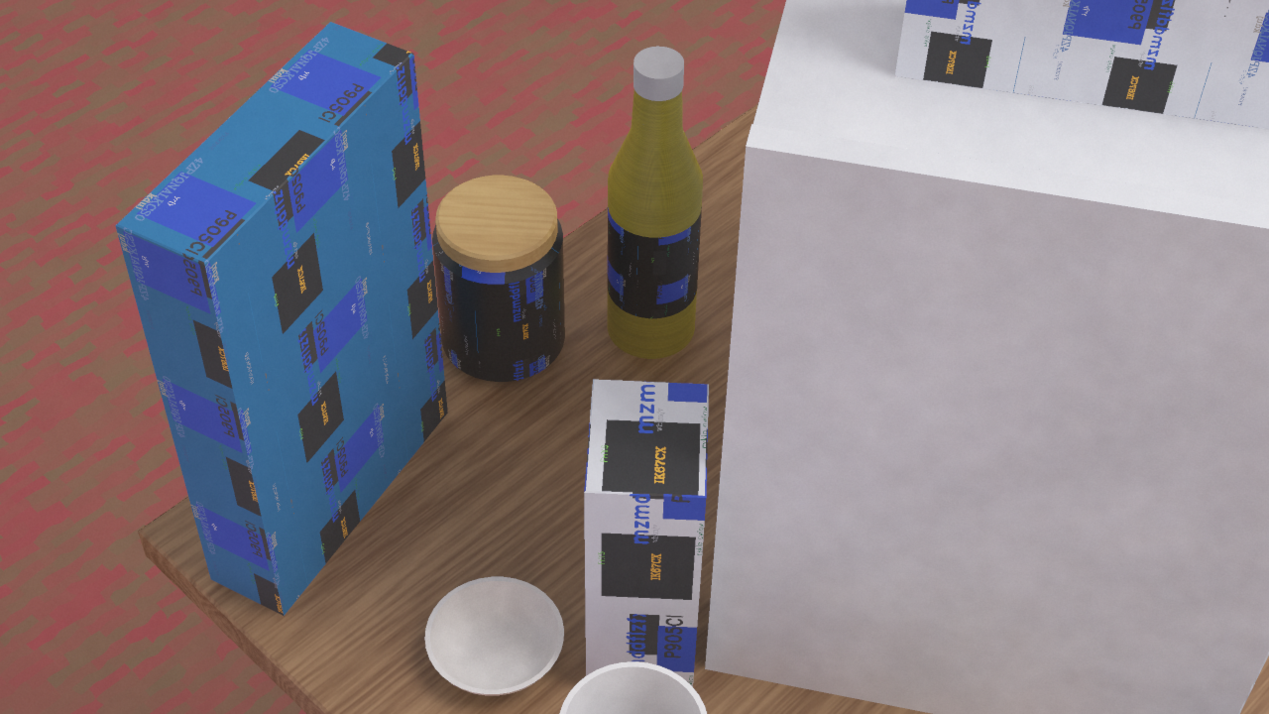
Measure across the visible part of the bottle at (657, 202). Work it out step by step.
Physical size ≈ 5.8 cm
Opposite edges: (608, 202), (701, 202)
Size in pixels = 701 − 608 = 93 px
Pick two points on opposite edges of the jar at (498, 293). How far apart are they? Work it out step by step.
Physical size ≈ 13.6 cm
Opposite edges: (495, 175), (501, 380)
Size in pixels = √((501 − 495)² + (380 − 175)²) = 205 px
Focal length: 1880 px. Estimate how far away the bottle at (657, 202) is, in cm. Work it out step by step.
Depth = focal length × physical size ÷ size in pixels = 1880 × 5.8 ÷ 93 = 117.2 cm
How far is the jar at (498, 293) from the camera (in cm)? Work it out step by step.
Depth = focal length × physical size ÷ size in pixels = 1880 × 13.6 ÷ 205 = 124.7 cm
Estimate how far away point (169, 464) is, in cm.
236.0
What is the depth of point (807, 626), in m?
1.047
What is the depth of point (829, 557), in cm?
99.6
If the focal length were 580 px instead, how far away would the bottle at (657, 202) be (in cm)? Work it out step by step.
Depth = focal length × physical size ÷ size in pixels = 580 × 5.8 ÷ 93 = 36.2 cm
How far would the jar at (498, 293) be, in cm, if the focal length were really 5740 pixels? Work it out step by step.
Depth = focal length × physical size ÷ size in pixels = 5740 × 13.6 ÷ 205 = 380.8 cm
